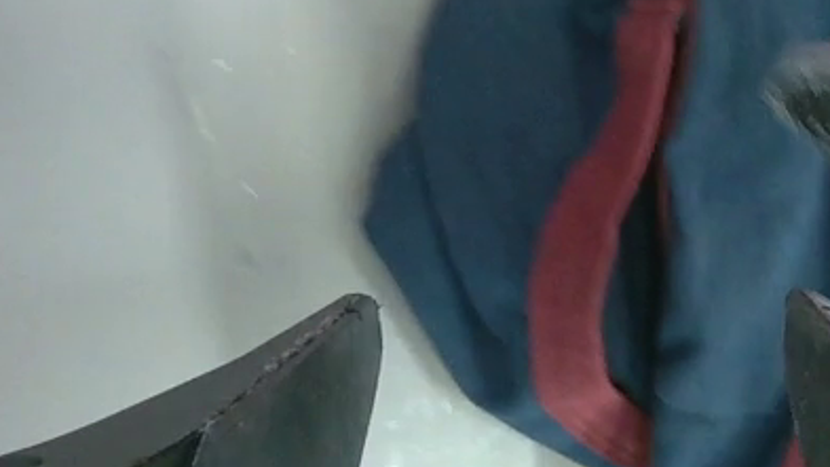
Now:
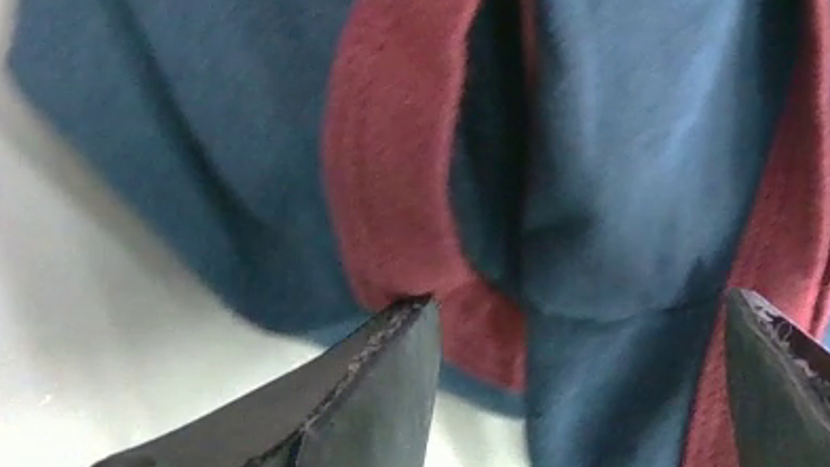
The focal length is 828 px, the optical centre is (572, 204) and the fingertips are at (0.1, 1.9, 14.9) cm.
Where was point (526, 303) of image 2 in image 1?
[656, 405]
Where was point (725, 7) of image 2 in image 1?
[809, 203]
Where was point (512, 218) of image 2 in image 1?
[650, 344]
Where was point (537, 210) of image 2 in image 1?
[666, 337]
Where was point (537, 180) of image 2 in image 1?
[666, 317]
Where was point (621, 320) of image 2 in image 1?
[725, 418]
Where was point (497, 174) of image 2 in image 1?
[642, 312]
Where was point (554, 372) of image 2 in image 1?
[670, 452]
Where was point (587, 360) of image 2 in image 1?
[696, 445]
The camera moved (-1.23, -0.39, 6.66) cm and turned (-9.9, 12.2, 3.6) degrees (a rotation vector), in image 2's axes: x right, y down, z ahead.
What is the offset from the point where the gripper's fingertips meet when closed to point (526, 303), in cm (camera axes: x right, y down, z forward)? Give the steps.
Same point in image 1: (656, 405)
Lens distortion: small
Corrected for the turn = (656, 405) rotated by (9.9, -12.2, -3.6) degrees = (487, 258)
Parallax in y = 258 - 303 = -45 px
Pixels from centre = 258 - 204 = 54 px
Depth = (focal length · move down - pixels from centre · move ahead) / parallax = (828 · (-0.39) - 54 · 6.66) / (-45) = (-322.92 - 359.64) / (-45) = -682.56 / (-45) = 15.2 cm
Right of the camera = (x - centre x) · depth / focal length = (526 - 572) · 15.2 / 828 = -0.8 cm
Down from the camera = (y - centre y) · depth / focal length = (303 - 204) · 15.2 / 828 = 1.8 cm
From the fingertips = (right, down, depth) - fingertips = (-0.8, 1.8, 15.2) - (0.1, 1.9, 14.9) = (-0.9, -0.1, 0.3) cm
If I closed now, would that point be between the fingertips? yes
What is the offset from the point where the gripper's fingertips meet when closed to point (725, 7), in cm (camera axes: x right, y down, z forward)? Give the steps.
Same point in image 1: (809, 203)
Lens distortion: small
Corrected for the turn = (809, 203) rotated by (9.9, -12.2, -3.6) degrees = (624, 52)
Parallax in x = 624 - 725 = -101 px
Pixels from centre = 624 - 572 = 52 px
Depth = (focal length · move right - pixels from centre · move ahead) / parallax = (828 · (-1.23) - 52 · 6.66) / (-101) = (-1018.44 - 346.32) / (-101) = -1364.76 / (-101) = 13.5 cm
Right of the camera = (x - centre x) · depth / focal length = (725 - 572) · 13.5 / 828 = 2.5 cm
Down from the camera = (y - centre y) · depth / focal length = (7 - 204) · 13.5 / 828 = -3.2 cm
From the fingertips = (right, down, depth) - fingertips = (2.5, -3.2, 13.5) - (0.1, 1.9, 14.9) = (2.4, -5.1, -1.4) cm
If I closed now, would that point be between the fingertips? no
